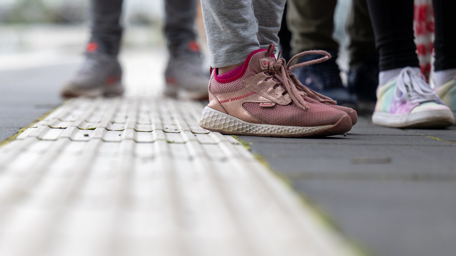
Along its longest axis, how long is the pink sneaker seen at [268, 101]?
roughly 224 millimetres

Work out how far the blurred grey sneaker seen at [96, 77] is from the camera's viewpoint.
roughly 1515 millimetres

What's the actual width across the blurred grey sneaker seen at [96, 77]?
roughly 119 millimetres

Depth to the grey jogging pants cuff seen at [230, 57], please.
roughly 925 millimetres

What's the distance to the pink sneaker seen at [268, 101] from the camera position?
roughly 911 millimetres

